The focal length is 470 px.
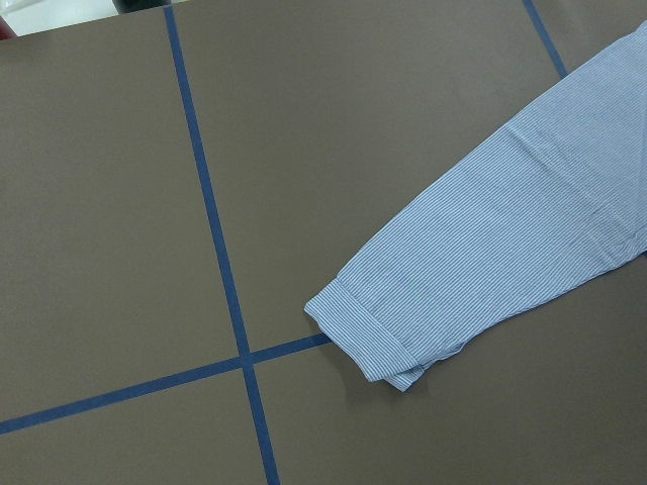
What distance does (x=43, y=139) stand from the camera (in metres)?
0.47

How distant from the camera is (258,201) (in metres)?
0.46

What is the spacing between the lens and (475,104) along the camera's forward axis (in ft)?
1.64

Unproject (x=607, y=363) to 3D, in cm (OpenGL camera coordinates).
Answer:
(25.7, -10.7, -42.6)

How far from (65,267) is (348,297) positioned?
265mm

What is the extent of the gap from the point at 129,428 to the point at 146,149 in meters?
0.26

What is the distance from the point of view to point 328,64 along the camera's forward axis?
0.51 m

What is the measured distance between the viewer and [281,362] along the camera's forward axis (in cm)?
41.9

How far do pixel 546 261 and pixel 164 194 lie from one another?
0.38m

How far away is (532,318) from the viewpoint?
1.430 ft

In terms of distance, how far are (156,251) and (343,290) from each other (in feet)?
0.59

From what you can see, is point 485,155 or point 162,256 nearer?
point 162,256

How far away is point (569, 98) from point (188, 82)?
16.00 inches

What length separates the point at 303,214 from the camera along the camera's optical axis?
18.05 inches

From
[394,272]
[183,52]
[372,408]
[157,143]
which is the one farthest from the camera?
[183,52]

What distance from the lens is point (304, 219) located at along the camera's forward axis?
18.00 inches

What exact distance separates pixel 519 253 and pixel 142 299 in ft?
1.17

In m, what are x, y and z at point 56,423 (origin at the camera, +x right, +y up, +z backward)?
(-0.228, -0.152, -0.399)

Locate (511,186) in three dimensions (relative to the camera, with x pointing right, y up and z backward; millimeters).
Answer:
(188, 59, -472)

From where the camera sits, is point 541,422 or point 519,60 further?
point 519,60

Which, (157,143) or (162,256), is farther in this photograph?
(157,143)

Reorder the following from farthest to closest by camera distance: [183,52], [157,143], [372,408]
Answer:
[183,52], [157,143], [372,408]

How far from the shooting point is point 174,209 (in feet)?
1.50
